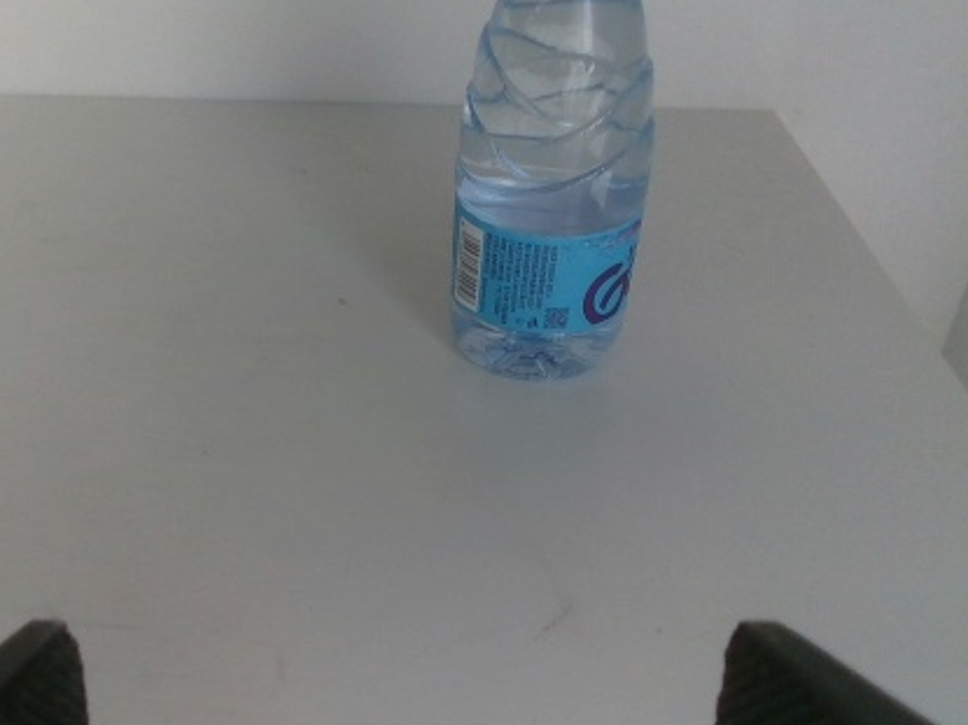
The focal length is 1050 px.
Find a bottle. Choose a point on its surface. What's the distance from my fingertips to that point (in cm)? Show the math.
Where the fingertips would meet: at (407, 690), depth: about 11.9 cm
Bottle: at (560, 127), depth: about 33.0 cm
Forward = object depth - fingertip depth = 33.0 - 11.9 = 21.1 cm
Right of the fingertips: about 6.0 cm
Down from the fingertips: about -12.0 cm
Distance = sqrt(forward^2 + right^2 + down^2) = sqrt(21.1^2 + 6.0^2 + (-12.0)^2) = 25.0 cm
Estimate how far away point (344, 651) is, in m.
0.29
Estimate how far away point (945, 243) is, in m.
0.64
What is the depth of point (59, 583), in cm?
31.4
